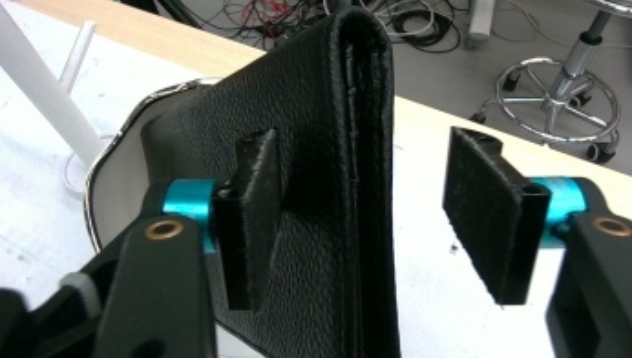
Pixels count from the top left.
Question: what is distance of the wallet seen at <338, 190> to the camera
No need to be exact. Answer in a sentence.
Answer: It's roughly 0.11 metres from the lens.

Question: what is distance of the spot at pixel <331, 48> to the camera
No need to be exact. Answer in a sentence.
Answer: It's roughly 0.11 metres from the lens.

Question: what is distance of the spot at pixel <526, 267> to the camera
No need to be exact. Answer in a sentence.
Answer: It's roughly 0.08 metres from the lens.

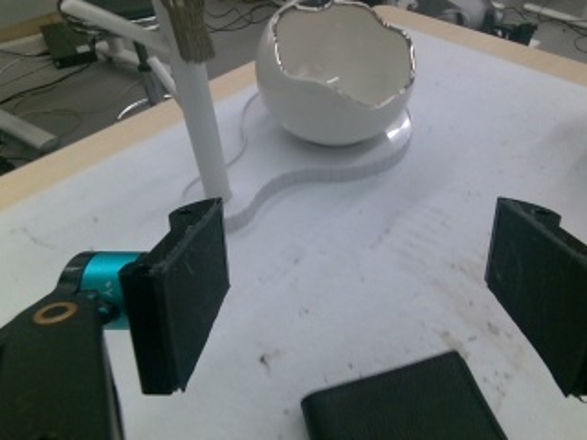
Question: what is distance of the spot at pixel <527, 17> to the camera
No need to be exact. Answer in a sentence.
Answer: It's roughly 2.10 metres from the lens.

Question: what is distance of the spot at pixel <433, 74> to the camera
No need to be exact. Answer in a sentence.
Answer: It's roughly 0.47 metres from the lens.

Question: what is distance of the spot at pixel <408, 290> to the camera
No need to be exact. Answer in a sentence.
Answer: It's roughly 0.27 metres from the lens.

